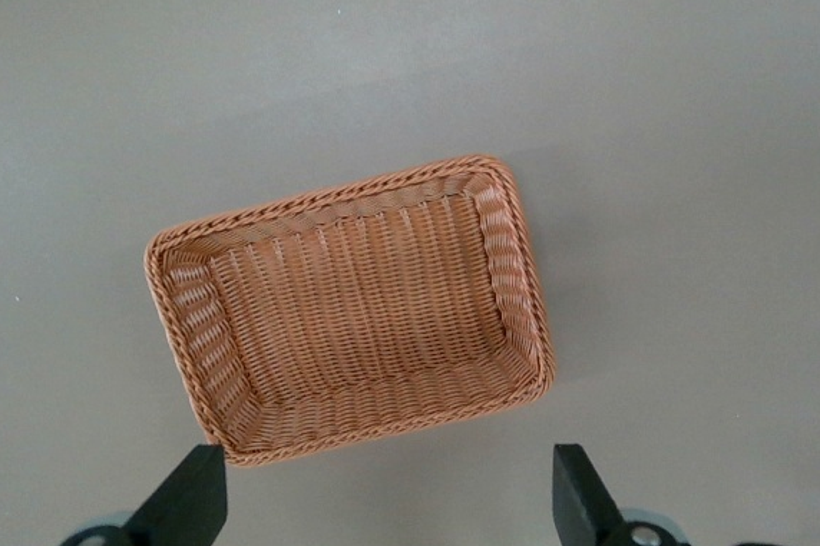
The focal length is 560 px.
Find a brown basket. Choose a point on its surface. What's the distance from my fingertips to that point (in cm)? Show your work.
Where the fingertips would meet: at (391, 457), depth ≈ 16.4 cm
Brown basket: at (369, 308), depth ≈ 57.1 cm
Ahead = object depth - fingertip depth = 57.1 - 16.4 = 40.7 cm
Right of the fingertips ≈ -4.8 cm
Down from the fingertips ≈ 0.1 cm
Total distance = √(ahead² + right² + down²) = √(40.7² + (-4.8)² + 0.1²) = 41.0 cm
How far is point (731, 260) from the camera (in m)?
0.57
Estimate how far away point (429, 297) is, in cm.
57.0
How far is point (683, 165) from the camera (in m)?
0.55
